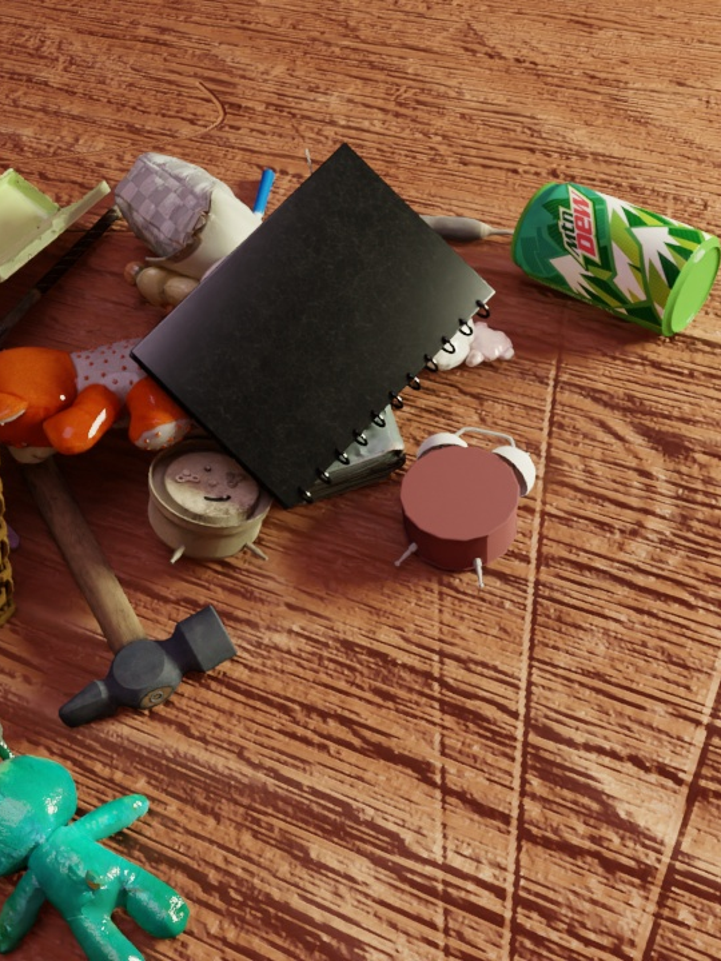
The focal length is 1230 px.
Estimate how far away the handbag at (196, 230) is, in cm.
106.2
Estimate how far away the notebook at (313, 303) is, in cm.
90.0
